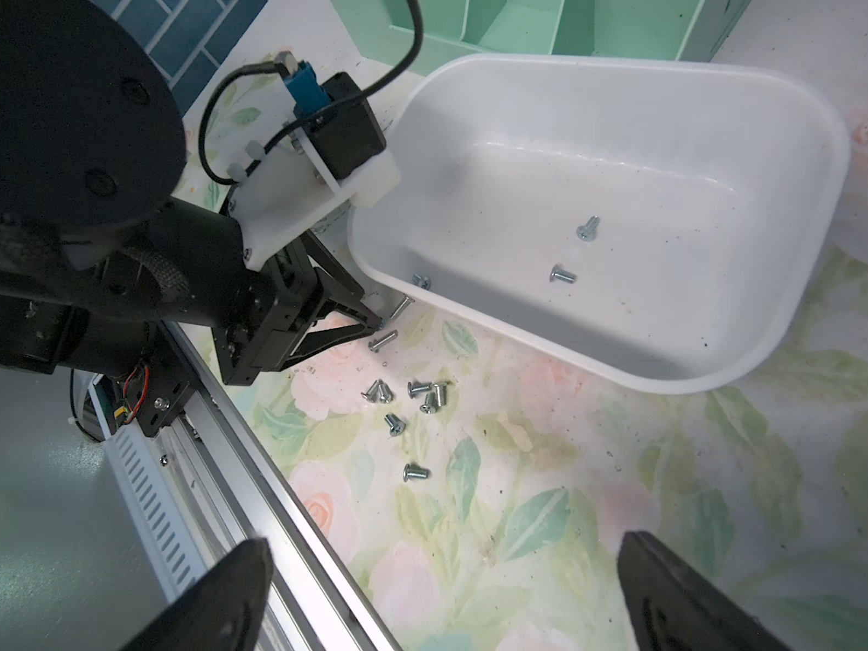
<question>Report fingertip-to-mint-green organiser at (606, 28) range.
Options: 1511 mm | 344 mm | 721 mm | 164 mm</question>
<answer>344 mm</answer>
<question>I need to know whether the screw at (558, 274) is less than 150 mm from the hand's fingertips.
Options: No | Yes</question>
<answer>No</answer>
